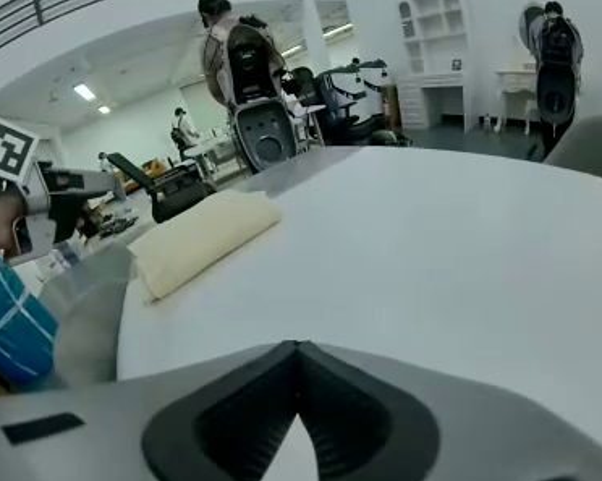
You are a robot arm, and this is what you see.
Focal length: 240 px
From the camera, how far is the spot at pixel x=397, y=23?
2.72 m.

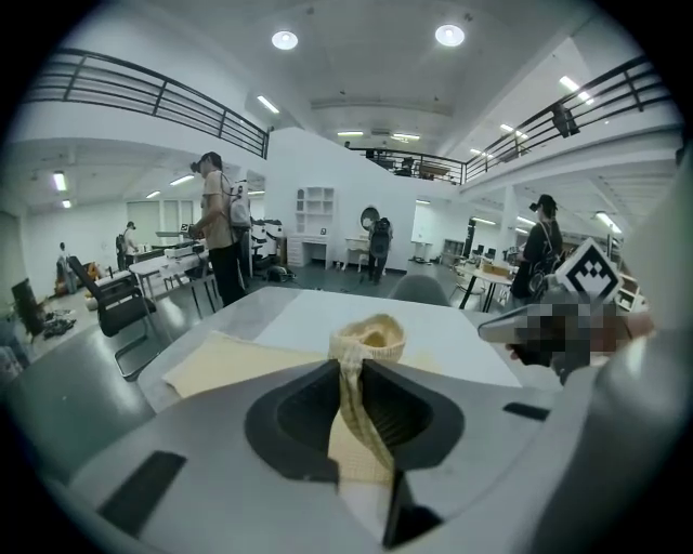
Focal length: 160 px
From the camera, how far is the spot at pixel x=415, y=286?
0.95 m.

